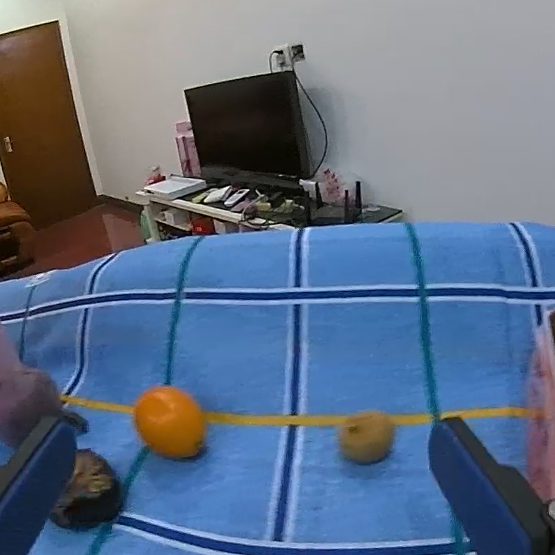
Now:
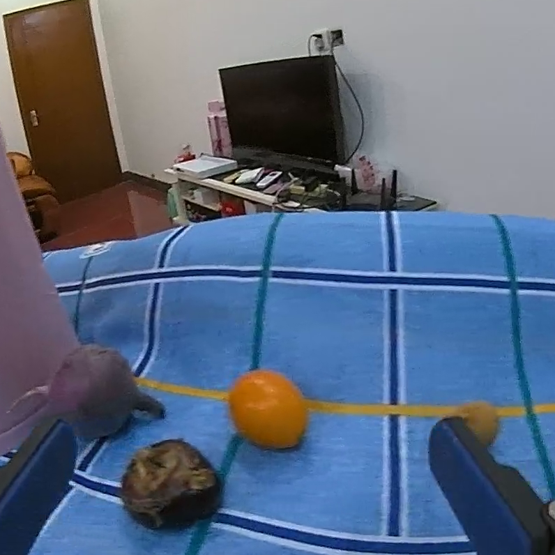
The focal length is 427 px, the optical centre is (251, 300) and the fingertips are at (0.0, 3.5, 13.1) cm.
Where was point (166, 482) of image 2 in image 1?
[71, 485]
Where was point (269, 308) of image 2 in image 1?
[181, 328]
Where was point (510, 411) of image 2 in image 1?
[409, 419]
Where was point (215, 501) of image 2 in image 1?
[117, 505]
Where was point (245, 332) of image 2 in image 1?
[159, 351]
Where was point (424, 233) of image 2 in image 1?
[332, 247]
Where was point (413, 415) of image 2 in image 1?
[310, 425]
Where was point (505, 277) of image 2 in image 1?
[414, 285]
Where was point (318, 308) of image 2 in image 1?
[226, 326]
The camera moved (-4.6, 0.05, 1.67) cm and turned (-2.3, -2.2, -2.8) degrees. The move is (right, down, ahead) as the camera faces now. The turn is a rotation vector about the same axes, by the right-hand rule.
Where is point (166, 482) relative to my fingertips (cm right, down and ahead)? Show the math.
Same point in image 1: (71, 485)
Lens distortion: too large to triangulate
Depth ≈ 16.2 cm
Right of the camera ≈ -3.5 cm
Down from the camera ≈ 7.5 cm
Offset = (right, down, depth) − fingertips = (-3.5, 7.5, 16.2) − (0.0, 3.5, 13.1) = (-3.5, 4.0, 3.1) cm
Would closing now pinch that exact spot? no
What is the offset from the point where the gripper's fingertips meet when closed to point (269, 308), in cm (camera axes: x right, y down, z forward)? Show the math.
Same point in image 1: (181, 328)
Lens distortion: small
With the camera's turn undone = (181, 328) rotated by (2.3, 2.2, 2.8) degrees = (197, 308)
Shift in x = 197 − 269 = -72 px
Pixels from centre = 197 − 251 = -54 px
Depth = (focal length × move right − pixels from centre × move ahead) ÷ shift = (427 × (-4.6) − (-54) × 1.67) ÷ (-72) = (-1964.2 − (-90.18)) ÷ (-72) = -1874.02 ÷ (-72) = 26.0 cm
Right of the camera = (x − centre x) × depth ÷ focal length = (269 − 251) × 26.0 ÷ 427 = 1.1 cm
Down from the camera = (y − centre y) × depth ÷ focal length = (308 − 300) × 26.0 ÷ 427 = 0.5 cm
Offset = (right, down, depth) − fingertips = (1.1, 0.5, 26.0) − (0.0, 3.5, 13.1) = (1.1, -3.0, 12.9) cm
Would closing now pinch that exact spot? no
